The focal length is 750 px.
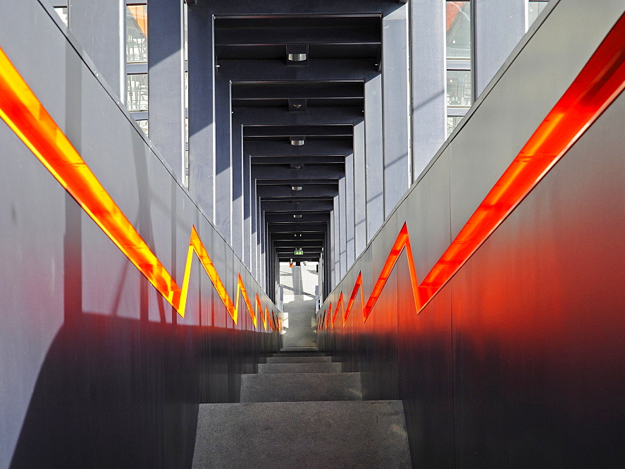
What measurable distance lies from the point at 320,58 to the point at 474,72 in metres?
7.39

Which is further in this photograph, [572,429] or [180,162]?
[180,162]

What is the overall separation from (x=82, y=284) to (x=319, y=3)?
7304 millimetres

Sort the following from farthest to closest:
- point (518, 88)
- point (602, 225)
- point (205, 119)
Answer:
point (205, 119), point (518, 88), point (602, 225)

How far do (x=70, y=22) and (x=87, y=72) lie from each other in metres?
2.09

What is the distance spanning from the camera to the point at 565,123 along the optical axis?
1772mm

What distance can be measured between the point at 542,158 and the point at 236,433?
2328 millimetres

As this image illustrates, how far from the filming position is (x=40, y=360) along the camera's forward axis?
1703 millimetres

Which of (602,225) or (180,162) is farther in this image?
(180,162)

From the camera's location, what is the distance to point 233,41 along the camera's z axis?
9878mm

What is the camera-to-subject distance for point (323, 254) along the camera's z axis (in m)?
32.4

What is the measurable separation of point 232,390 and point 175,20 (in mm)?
3195

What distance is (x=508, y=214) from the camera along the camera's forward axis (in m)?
2.28

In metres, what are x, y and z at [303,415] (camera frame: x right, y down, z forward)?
(-0.05, 0.91, 3.77)

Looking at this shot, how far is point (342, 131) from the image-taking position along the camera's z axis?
47.1ft

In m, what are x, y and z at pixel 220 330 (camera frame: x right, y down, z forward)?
(-0.66, 0.69, 5.37)

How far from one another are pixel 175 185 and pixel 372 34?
684cm

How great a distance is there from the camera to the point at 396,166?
8.14 m

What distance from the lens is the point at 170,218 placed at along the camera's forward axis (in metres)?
3.36

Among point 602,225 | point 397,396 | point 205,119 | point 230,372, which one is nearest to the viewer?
point 602,225

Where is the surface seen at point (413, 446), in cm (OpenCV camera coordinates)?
(49, 103, 364)

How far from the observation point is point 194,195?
789cm
